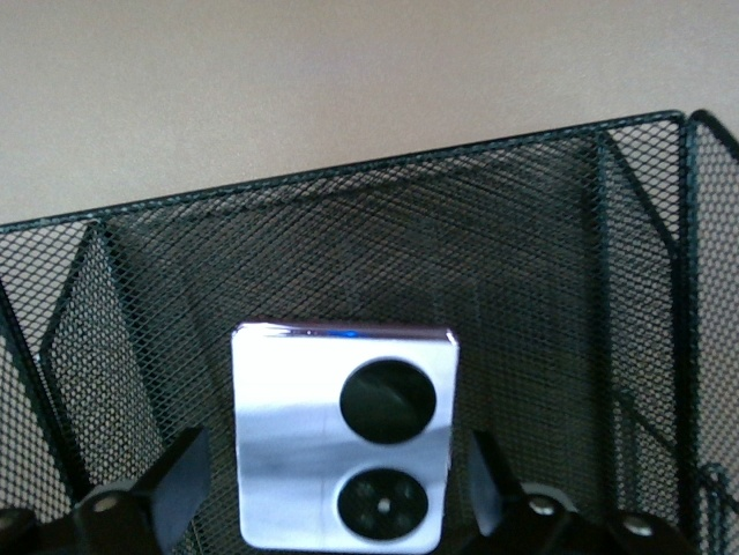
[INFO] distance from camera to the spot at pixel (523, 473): 250 millimetres
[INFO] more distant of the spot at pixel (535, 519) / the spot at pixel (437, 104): The spot at pixel (437, 104)
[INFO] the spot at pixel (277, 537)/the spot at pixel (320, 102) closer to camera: The spot at pixel (277, 537)
